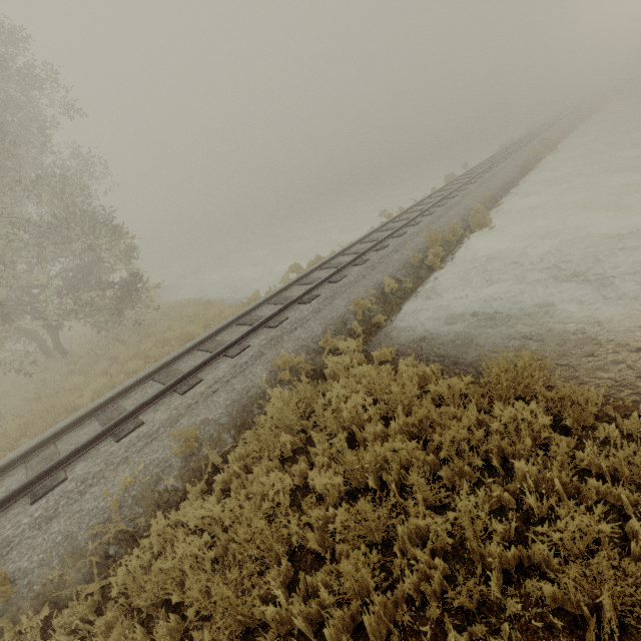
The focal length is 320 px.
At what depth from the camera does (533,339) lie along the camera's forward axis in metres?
5.79

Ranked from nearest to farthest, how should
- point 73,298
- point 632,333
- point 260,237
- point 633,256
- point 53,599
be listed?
point 53,599, point 632,333, point 633,256, point 73,298, point 260,237

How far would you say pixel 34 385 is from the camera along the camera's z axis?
41.4 ft

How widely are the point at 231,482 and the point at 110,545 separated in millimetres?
1753

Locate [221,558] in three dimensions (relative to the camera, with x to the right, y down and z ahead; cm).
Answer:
(-115, 276, 372)

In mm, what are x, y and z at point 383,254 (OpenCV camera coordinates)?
(2234, -2341, 11438)

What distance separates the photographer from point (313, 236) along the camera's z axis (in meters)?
28.6

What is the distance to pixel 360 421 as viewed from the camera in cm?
520

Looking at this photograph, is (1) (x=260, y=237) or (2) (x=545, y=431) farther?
(1) (x=260, y=237)

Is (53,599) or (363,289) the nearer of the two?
(53,599)

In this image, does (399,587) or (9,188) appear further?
(9,188)

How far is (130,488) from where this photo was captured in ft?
16.6

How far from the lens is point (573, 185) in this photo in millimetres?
15344

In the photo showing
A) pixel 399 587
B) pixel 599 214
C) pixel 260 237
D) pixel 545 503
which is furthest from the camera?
pixel 260 237

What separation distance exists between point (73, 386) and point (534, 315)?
1451cm

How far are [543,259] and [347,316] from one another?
5677 millimetres

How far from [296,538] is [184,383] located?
15.6 feet

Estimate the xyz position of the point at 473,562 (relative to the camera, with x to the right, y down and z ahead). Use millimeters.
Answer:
(1485, 2351, 3115)

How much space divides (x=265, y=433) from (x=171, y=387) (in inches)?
131

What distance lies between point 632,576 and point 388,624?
196cm

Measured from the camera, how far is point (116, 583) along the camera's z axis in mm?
3826

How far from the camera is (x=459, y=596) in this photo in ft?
9.00

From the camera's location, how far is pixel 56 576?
13.5ft
